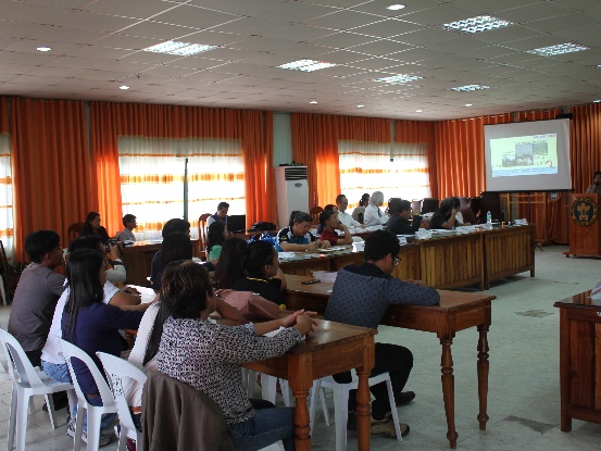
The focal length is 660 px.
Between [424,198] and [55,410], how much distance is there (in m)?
11.9

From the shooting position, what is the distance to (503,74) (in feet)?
31.3

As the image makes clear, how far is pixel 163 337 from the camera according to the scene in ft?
8.54

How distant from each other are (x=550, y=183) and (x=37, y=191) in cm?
927

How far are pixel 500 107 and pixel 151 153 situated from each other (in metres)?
7.07

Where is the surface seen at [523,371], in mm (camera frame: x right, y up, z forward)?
(1661, -1085, 4923)

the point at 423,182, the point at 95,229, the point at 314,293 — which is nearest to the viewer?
the point at 314,293

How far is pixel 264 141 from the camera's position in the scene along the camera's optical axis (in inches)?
500

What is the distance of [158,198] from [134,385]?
8501mm

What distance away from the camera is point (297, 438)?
2.77 metres

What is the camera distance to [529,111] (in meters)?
14.3

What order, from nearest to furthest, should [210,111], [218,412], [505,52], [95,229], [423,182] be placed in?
[218,412], [505,52], [95,229], [210,111], [423,182]

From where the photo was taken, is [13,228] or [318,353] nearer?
[318,353]

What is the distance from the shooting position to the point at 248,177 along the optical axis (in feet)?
40.5

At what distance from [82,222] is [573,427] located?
8232 millimetres

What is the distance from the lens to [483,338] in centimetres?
366

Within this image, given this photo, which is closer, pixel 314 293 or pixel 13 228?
pixel 314 293

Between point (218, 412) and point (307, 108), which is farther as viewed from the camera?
point (307, 108)

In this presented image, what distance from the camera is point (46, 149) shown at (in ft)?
32.5

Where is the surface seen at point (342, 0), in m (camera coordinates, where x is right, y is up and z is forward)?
(0.35, 1.85, 5.47)

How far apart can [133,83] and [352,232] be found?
395 centimetres

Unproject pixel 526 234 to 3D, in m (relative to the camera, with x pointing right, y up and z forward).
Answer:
(3.19, -0.12, 9.32)

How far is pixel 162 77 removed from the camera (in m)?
8.62
